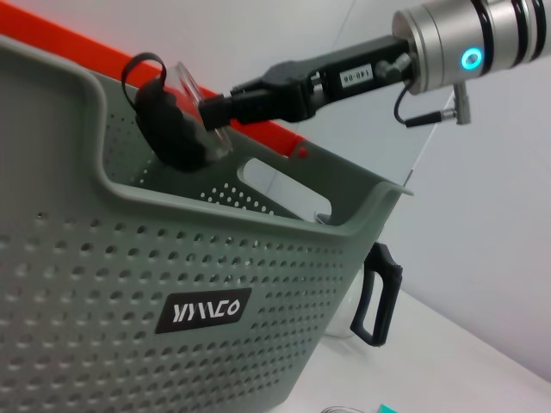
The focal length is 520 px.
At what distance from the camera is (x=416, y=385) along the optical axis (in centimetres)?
57.8

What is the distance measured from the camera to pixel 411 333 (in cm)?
74.7

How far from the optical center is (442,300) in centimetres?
93.4

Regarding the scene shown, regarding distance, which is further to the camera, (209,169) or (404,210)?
(404,210)

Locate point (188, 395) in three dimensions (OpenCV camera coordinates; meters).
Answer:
(-0.045, 0.101, 0.288)

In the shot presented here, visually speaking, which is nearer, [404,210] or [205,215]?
[205,215]

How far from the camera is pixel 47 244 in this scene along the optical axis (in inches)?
7.44

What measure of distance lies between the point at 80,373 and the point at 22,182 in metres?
0.094

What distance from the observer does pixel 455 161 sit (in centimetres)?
93.9

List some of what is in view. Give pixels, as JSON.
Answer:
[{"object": "teacup", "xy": [176, 116]}]

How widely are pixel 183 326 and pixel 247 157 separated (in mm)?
264

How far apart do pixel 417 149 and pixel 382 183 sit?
0.657 metres

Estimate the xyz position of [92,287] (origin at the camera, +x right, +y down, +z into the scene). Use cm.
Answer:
(-7.1, 3.1, 21.0)

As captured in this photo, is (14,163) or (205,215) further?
(205,215)

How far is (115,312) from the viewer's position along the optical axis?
223 millimetres

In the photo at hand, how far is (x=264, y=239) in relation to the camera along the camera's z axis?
0.270 m

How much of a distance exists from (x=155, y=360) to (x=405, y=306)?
679 mm

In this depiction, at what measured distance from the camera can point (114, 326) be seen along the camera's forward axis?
0.741 feet
